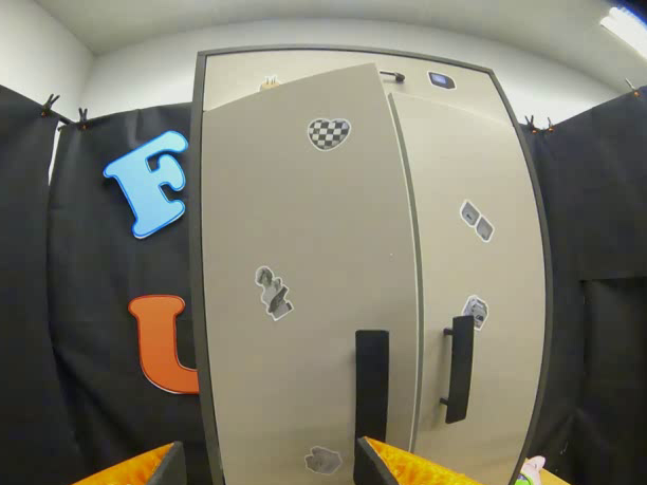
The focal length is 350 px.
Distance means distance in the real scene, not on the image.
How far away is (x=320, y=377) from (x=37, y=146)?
3.408 feet

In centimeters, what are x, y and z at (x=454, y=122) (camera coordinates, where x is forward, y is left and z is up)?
(37.1, -16.1, 17.2)

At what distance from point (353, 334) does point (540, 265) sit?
27.7 cm

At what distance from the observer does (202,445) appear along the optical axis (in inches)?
29.06

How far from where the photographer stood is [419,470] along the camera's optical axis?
92 mm

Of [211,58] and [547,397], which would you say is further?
[547,397]

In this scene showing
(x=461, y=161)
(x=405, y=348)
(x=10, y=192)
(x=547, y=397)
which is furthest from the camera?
(x=547, y=397)

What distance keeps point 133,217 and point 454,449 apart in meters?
0.937

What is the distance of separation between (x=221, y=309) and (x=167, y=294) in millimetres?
560

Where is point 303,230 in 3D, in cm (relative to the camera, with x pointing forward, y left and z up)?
(33.4, 1.9, 1.3)

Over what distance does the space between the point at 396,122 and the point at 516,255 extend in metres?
0.220

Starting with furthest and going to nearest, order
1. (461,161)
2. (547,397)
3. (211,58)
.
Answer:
(547,397) > (211,58) > (461,161)

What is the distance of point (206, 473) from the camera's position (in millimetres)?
718

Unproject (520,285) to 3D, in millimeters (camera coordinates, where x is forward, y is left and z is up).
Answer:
(358, -241, -47)

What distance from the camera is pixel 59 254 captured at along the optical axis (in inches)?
29.55

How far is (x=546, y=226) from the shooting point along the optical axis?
1.294 feet

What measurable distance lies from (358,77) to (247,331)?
13.24 inches

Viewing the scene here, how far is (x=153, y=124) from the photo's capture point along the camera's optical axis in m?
0.888

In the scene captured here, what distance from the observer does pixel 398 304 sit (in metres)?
0.299

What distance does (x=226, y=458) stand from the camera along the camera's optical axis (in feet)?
1.048

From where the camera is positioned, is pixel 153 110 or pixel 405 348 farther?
pixel 153 110

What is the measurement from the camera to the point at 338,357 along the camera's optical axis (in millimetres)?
306

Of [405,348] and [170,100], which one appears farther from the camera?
[170,100]
